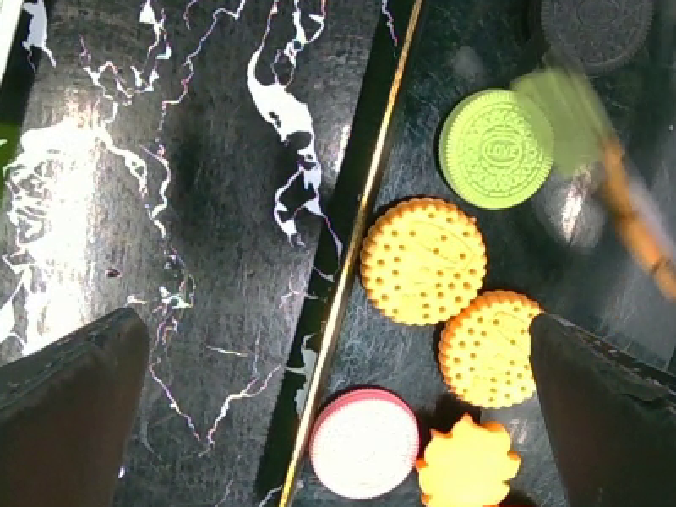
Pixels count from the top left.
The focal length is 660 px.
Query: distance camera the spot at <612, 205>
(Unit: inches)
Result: 10.5 in or so.
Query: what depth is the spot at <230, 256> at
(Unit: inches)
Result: 9.8 in or so.
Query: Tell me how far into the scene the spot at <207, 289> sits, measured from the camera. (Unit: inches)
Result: Close to 9.8 in.
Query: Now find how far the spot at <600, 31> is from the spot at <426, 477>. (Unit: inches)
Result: That's roughly 7.2 in.
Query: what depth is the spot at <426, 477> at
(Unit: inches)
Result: The spot at <426, 477> sits about 10.3 in away.
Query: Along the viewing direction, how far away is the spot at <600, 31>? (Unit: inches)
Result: It's roughly 9.3 in from the lens.
